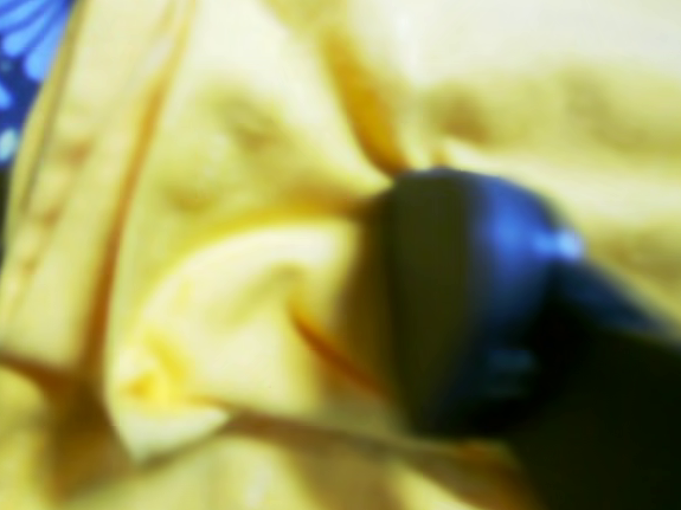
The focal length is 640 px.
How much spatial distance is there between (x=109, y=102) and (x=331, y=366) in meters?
0.062

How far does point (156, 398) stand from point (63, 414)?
20 millimetres

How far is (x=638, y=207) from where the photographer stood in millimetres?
127

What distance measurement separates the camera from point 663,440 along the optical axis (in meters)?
0.072

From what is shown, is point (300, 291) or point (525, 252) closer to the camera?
point (525, 252)

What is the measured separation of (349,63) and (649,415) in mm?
70

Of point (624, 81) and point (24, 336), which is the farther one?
point (624, 81)

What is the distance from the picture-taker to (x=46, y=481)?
0.352 ft

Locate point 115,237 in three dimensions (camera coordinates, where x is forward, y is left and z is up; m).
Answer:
(0.100, 0.037, 0.003)

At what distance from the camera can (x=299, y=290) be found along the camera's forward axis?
106 mm

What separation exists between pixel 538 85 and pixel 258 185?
0.171 feet

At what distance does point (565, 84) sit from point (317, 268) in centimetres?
5.5

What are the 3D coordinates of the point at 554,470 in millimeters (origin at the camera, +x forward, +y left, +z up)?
(86, -25, -26)

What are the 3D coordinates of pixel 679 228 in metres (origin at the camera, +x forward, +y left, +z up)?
(0.128, -0.058, 0.005)

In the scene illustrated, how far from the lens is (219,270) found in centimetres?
10.3

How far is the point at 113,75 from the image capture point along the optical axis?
114 millimetres

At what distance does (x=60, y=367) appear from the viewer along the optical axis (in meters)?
0.096

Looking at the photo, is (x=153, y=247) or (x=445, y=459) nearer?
(x=153, y=247)

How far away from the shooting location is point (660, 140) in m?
0.127

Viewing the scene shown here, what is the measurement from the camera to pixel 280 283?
0.106 metres
